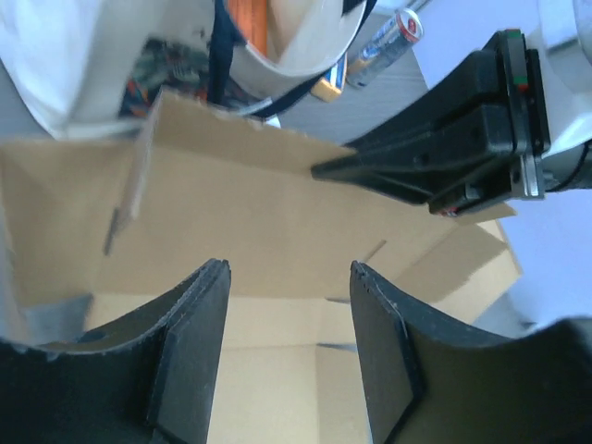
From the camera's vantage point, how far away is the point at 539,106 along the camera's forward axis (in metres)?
0.158

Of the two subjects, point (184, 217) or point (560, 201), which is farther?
point (560, 201)

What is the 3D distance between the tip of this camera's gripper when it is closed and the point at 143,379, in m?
0.089

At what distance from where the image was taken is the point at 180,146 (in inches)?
8.34

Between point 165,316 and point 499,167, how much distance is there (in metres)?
0.168

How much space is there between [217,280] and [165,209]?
0.508 ft

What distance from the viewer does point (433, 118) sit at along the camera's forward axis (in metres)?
0.187

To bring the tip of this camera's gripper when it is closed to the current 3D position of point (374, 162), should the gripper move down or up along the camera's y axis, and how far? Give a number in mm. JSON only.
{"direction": "up", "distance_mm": 54}

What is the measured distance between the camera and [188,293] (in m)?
0.102

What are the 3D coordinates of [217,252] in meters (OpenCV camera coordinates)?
(-0.070, 0.025, 0.323)

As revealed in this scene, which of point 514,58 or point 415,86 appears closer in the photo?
point 514,58

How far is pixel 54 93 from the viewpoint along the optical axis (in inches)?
12.48

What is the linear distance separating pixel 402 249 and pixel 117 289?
0.292m

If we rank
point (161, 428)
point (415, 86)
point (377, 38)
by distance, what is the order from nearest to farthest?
1. point (161, 428)
2. point (377, 38)
3. point (415, 86)

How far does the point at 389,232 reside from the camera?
14.00 inches

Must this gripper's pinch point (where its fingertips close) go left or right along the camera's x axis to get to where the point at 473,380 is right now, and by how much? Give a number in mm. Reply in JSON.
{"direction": "right", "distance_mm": 28}

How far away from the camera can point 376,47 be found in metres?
0.561

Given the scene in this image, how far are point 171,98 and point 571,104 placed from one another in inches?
6.76

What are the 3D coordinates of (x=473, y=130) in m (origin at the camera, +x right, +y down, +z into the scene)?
(0.080, -0.042, 0.164)

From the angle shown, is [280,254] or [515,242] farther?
[515,242]

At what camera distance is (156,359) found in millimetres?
70

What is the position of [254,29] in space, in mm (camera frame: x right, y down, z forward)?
(-54, -252, 467)

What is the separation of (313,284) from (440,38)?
64.1 cm

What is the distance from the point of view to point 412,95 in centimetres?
72.0

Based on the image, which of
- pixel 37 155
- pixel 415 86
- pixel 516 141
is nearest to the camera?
pixel 516 141

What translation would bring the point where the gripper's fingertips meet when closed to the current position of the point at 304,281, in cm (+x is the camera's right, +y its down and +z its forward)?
(1.2, 4.7, 26.5)

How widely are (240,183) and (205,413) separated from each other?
0.167m
